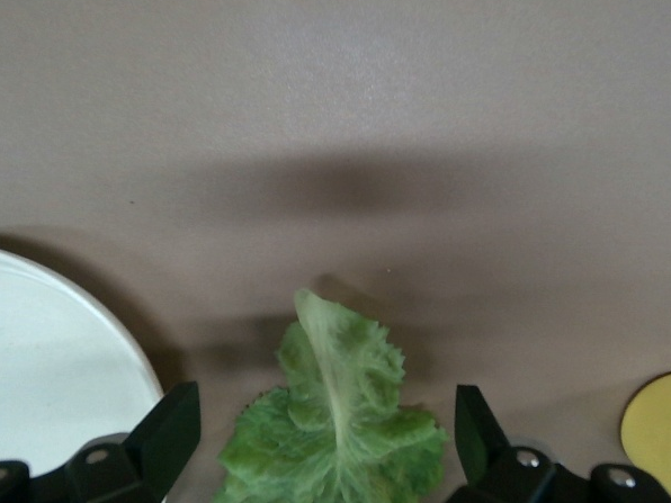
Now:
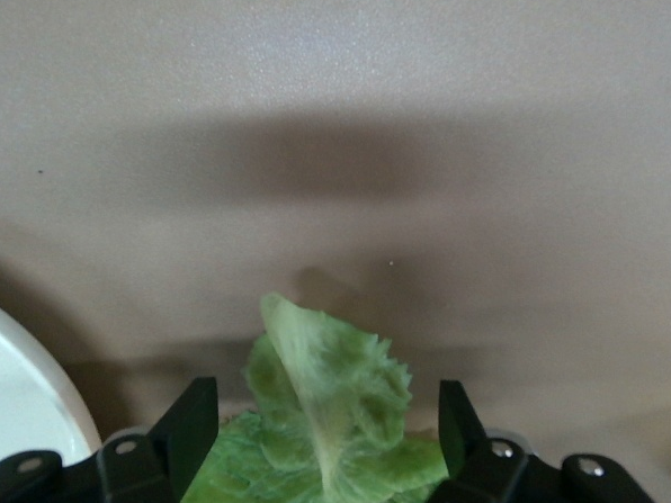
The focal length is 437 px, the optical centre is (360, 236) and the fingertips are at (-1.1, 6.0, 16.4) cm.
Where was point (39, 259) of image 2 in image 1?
[126, 266]
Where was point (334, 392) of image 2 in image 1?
[346, 365]
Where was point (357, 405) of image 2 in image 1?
[363, 377]
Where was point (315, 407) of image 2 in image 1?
[332, 378]
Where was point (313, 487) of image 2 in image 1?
[329, 446]
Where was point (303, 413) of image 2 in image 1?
[322, 383]
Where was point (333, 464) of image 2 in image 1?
[345, 425]
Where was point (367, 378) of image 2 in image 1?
[370, 357]
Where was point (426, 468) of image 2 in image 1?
[416, 429]
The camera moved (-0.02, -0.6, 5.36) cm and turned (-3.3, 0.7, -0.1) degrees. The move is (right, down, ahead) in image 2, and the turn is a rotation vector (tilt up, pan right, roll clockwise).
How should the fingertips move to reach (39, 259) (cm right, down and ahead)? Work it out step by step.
Match in image 1: (126, 266)
Lens distortion: small
Corrected for the turn = (126, 266) rotated by (3.3, -0.7, 0.1) degrees = (120, 240)
Disparity in x = 120 - 39 = 81 px
Pixels from centre = 120 - 360 = -240 px
Depth = (focal length * move right - pixels from centre * move ahead) / disparity = (437 * (-0.02) - (-240) * 5.36) / 81 = (-8.74 - (-1286.4)) / 81 = 1277.66 / 81 = 15.8 cm
Right of the camera = (x - centre x) * depth / focal length = (39 - 360) * 15.8 / 437 = -11.6 cm
Down from the camera = (y - centre y) * depth / focal length = (259 - 236) * 15.8 / 437 = 0.8 cm
Offset = (right, down, depth) - fingertips = (-11.6, 0.8, 15.8) - (-1.1, 6.0, 16.4) = (-10.5, -5.2, -0.6) cm
If I closed now, would that point be between the fingertips? no
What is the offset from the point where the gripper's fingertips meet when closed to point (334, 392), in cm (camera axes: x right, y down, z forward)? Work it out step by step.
Match in image 1: (346, 365)
Lens distortion: small
Corrected for the turn = (346, 365) rotated by (3.3, -0.7, 0.1) degrees = (341, 338)
Disparity in y = 338 - 392 = -54 px
Pixels from centre = 338 - 236 = 102 px
Depth = (focal length * move down - pixels from centre * move ahead) / disparity = (437 * (-0.6) - 102 * 5.36) / (-54) = (-262.2 - 546.72) / (-54) = -808.92 / (-54) = 15.0 cm
Right of the camera = (x - centre x) * depth / focal length = (334 - 360) * 15.0 / 437 = -0.9 cm
Down from the camera = (y - centre y) * depth / focal length = (392 - 236) * 15.0 / 437 = 5.4 cm
Offset = (right, down, depth) - fingertips = (-0.9, 5.4, 15.0) - (-1.1, 6.0, 16.4) = (0.2, -0.6, -1.4) cm
If I closed now, would that point be between the fingertips? yes
